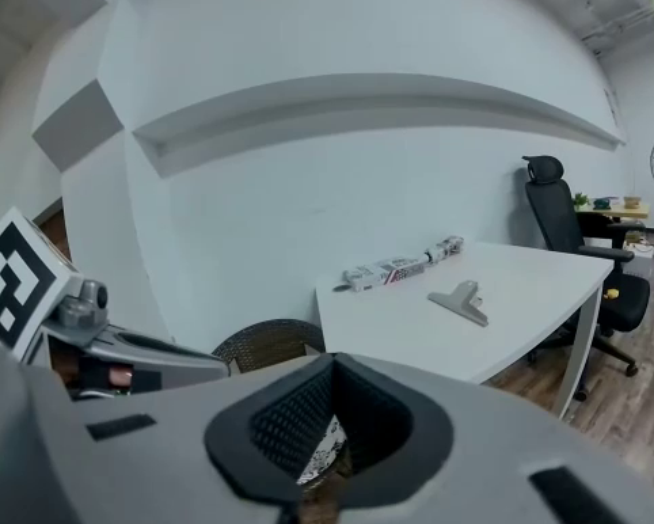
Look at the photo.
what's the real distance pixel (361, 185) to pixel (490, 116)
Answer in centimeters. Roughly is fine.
92 cm
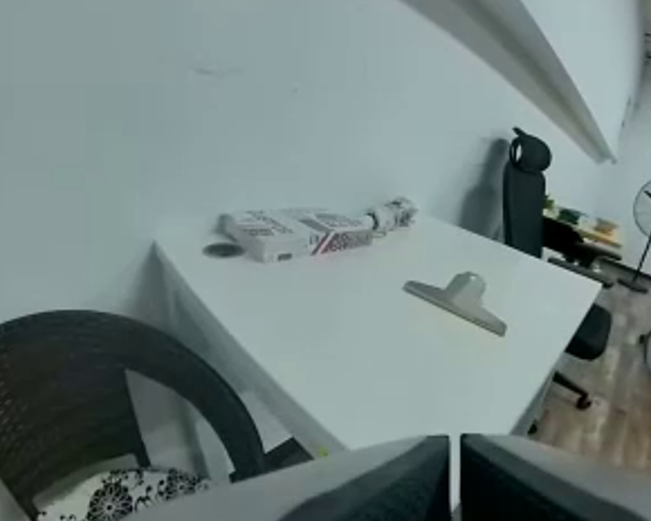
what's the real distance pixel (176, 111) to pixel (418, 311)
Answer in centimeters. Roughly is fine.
51 cm
